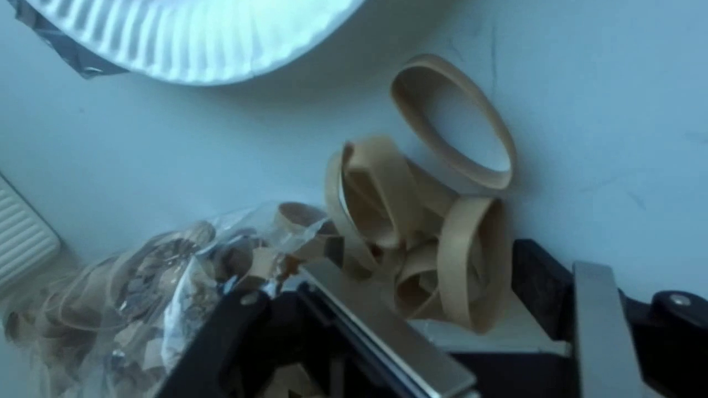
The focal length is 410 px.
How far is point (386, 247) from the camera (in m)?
0.15
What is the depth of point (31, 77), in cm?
22.7
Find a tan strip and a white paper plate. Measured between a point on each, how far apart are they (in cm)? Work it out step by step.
Tan strip: at (488, 177), depth ≈ 14.9 cm
White paper plate: at (190, 42), depth ≈ 15.1 cm
Difference in the image plane ≈ 12.1 cm
Depth difference = 15.1 − 14.9 = 0.2 cm
Straight-line distance = √(difference in the image plane² + depth difference²) = √(12.1² + 0.2²) = 12.1 cm
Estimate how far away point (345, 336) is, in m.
0.09
